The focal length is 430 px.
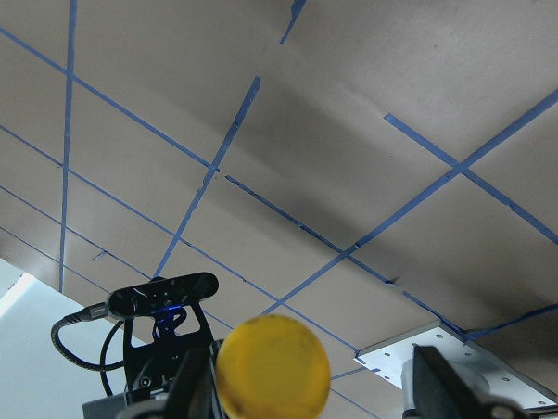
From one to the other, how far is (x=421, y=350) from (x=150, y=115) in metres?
0.551

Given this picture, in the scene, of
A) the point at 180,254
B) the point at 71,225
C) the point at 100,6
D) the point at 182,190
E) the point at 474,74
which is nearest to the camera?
the point at 474,74

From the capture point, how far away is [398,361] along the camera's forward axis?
82.6cm

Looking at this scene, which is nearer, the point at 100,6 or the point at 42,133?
the point at 100,6

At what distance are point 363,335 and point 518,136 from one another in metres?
0.518

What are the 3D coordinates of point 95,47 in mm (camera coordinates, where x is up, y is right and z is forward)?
(210, -238, 558)

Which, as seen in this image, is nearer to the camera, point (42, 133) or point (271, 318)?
point (271, 318)

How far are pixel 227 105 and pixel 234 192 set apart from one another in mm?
162

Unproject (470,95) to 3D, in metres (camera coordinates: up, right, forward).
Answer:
(0.110, 0.186, 0.419)

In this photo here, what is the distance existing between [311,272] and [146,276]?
0.460m

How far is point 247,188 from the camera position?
64.9 cm

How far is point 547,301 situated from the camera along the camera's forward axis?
1.905 feet

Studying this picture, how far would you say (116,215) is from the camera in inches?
33.86

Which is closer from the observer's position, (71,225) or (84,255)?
(71,225)

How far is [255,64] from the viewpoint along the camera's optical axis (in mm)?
485

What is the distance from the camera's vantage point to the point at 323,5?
1.344 feet

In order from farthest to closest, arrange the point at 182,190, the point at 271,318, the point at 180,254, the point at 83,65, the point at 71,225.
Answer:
the point at 71,225 → the point at 180,254 → the point at 182,190 → the point at 83,65 → the point at 271,318

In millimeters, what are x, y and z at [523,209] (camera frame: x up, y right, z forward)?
(1, 277, 489)

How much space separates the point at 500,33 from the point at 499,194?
0.186m

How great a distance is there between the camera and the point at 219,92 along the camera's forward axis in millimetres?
534

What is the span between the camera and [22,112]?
0.725 metres

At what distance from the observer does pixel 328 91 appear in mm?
475

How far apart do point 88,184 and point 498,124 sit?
695 millimetres
